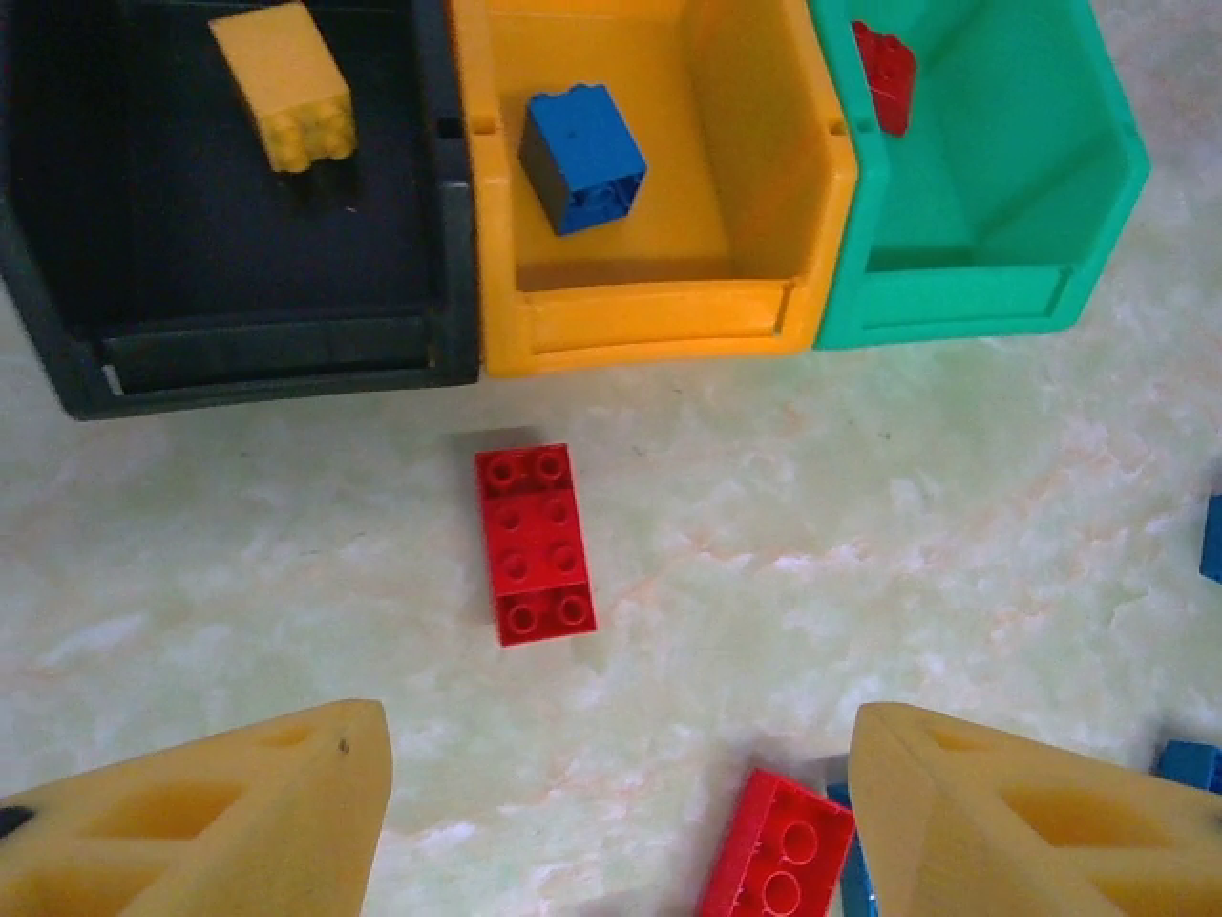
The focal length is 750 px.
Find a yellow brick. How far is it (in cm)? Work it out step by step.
Pixel: (283, 85)
Endpoints: (245, 104), (334, 65)
Size in pixels = sqrt((334 - 245)^2 + (104 - 65)^2) = 97 px
True size: about 3.2 cm
Depth = focal length * true size / size in pixels = 750 * 3.2 / 97 = 24.7 cm
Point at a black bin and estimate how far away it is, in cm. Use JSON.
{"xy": [268, 352], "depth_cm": 22.2}
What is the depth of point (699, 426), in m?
0.290
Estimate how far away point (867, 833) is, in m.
0.088
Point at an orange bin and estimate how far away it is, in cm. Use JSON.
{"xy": [632, 318], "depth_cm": 24.9}
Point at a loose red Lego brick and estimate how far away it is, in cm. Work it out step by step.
Pixel: (535, 543)
Endpoints: (517, 448), (548, 638)
Size in pixels = sqrt((548 - 517)^2 + (638 - 448)^2) = 193 px
True size: about 6.3 cm
Depth = focal length * true size / size in pixels = 750 * 6.3 / 193 = 24.5 cm
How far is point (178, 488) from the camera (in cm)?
24.3
